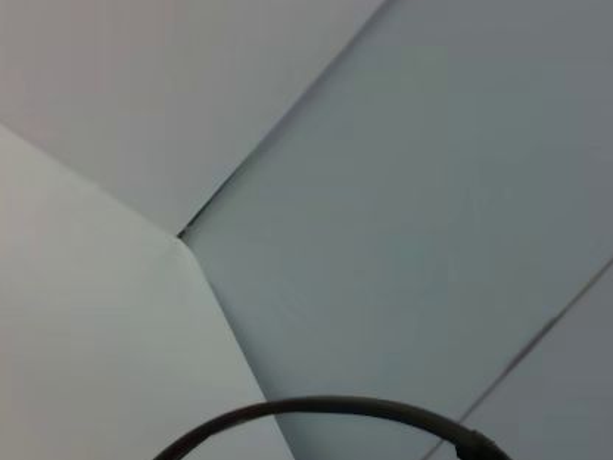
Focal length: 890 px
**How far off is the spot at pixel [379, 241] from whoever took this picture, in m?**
~0.685 m

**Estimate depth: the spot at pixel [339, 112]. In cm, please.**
~80.3 cm

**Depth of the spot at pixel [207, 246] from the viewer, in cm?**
~86.0 cm

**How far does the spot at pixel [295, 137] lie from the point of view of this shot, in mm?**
~837 mm

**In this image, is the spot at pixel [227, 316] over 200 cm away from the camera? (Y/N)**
N

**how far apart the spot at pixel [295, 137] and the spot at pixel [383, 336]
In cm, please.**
~26.7 cm

